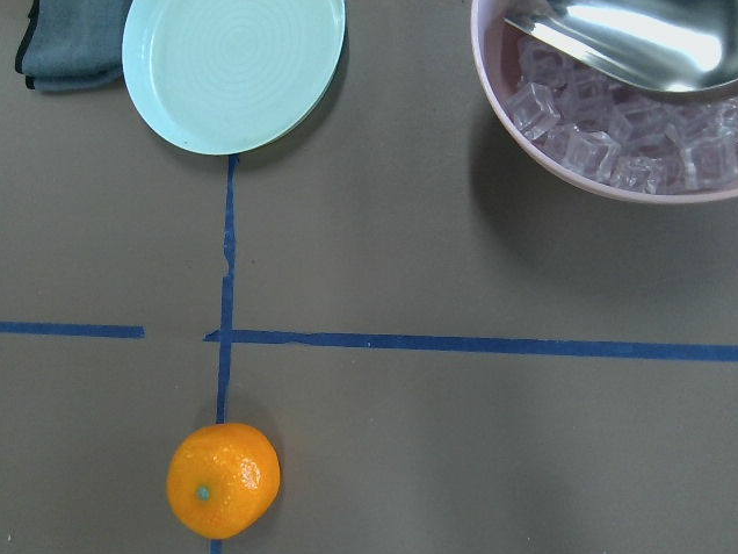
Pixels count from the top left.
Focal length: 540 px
[request] Would you say point (81, 474) lies more than 0.2 m from where the camera is?
[reply] Yes
[request] What is the Euclidean distance between point (421, 439) and point (262, 271)? Report lengths in m.
[reply] Approx. 0.171 m
[request] how far away is point (262, 271) from the camera in this shot
Report lengths in m.
[reply] Approx. 0.411 m
[request] I need the depth offset of point (9, 63) relative to point (562, 50), please. Report lengths in m.
[reply] Approx. 0.197 m
[request] Less than 0.2 m from the camera: is that where point (179, 383) is?
[reply] No
[request] How far off is point (9, 63) from point (179, 383)? Report lengths in m.
[reply] Approx. 0.336 m
[request] Tell me the distance from the viewpoint to point (421, 439). Report lengths in m.
[reply] Approx. 0.374 m
